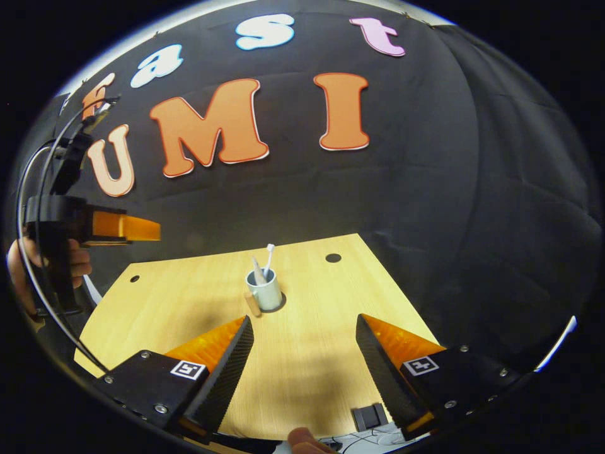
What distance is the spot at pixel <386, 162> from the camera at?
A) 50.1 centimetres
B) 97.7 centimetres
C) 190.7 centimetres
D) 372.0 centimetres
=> A)
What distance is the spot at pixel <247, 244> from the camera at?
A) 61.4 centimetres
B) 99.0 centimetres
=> A)
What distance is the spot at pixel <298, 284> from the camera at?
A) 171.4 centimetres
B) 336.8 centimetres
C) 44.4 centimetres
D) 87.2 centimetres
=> C)
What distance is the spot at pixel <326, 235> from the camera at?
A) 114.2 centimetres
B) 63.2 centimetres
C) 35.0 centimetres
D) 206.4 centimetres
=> B)
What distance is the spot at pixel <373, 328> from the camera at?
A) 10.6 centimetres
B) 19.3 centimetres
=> A)
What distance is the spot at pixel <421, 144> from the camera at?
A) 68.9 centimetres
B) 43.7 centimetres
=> B)
